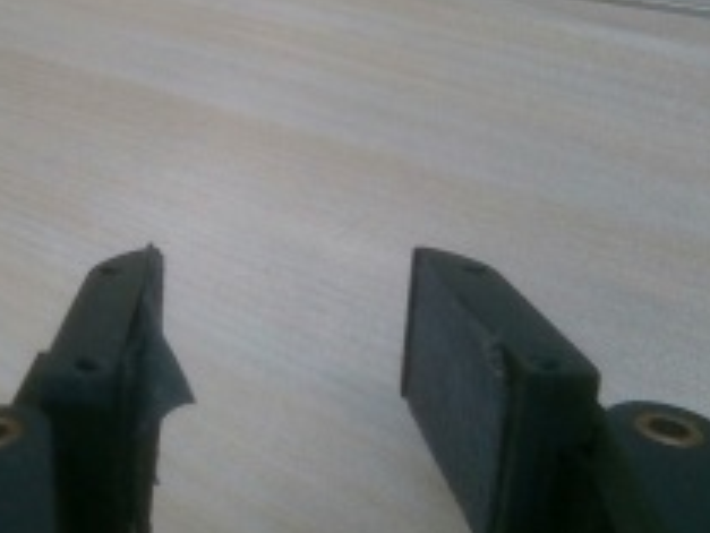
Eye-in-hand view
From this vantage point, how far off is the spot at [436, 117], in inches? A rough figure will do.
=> 6
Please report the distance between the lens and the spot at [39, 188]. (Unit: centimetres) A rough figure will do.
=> 18
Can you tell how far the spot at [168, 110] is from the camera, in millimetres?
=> 179
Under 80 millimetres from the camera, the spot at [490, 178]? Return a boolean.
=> False
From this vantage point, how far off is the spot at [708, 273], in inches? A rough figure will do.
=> 6
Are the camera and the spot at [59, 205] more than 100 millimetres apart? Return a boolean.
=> True
